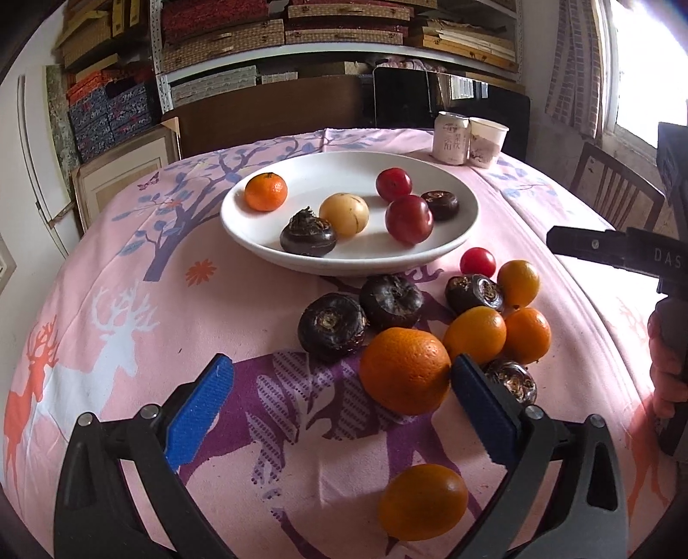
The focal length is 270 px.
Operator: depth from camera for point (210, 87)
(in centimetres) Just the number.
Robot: 81.6
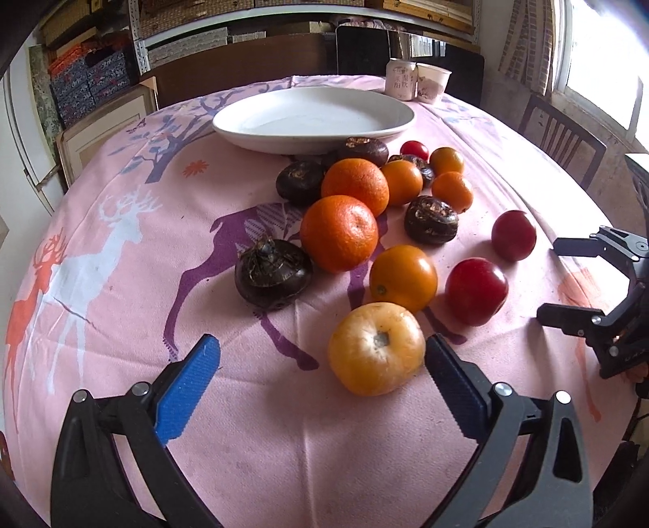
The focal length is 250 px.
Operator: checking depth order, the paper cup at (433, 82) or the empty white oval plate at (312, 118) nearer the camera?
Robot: empty white oval plate
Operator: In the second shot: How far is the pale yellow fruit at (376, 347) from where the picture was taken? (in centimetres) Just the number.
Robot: 9.4
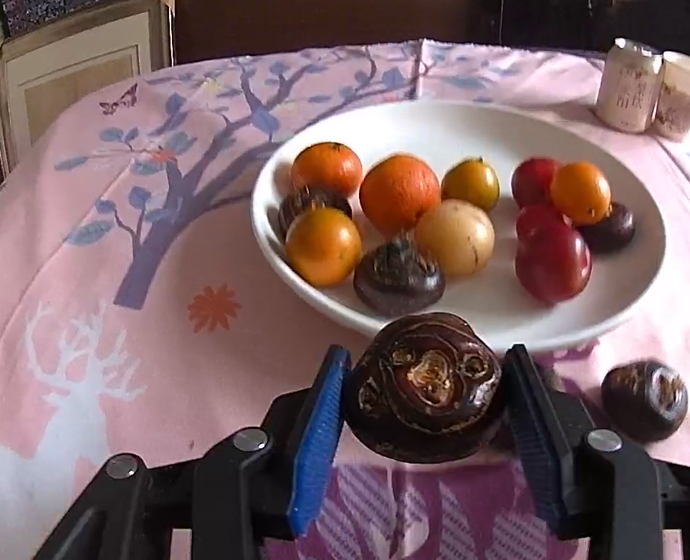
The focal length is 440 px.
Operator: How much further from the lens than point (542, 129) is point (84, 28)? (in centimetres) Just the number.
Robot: 58.6
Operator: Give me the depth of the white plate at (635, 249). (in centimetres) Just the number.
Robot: 22.2
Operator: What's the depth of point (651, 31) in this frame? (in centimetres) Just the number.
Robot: 89.6
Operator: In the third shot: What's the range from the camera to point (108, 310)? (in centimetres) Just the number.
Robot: 24.5
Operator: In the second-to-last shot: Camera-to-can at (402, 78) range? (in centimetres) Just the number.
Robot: 37.0
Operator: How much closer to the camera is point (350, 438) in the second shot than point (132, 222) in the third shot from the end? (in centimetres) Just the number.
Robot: 20.2
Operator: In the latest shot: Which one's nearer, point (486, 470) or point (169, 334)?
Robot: point (486, 470)
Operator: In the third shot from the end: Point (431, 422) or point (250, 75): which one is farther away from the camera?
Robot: point (250, 75)
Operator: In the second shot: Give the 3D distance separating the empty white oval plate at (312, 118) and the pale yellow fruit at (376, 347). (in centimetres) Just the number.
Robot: 32.9
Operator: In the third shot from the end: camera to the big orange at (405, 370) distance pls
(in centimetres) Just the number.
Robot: 10.9
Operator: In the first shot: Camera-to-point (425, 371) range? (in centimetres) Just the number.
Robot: 10.8
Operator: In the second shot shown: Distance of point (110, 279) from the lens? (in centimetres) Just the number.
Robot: 14.9
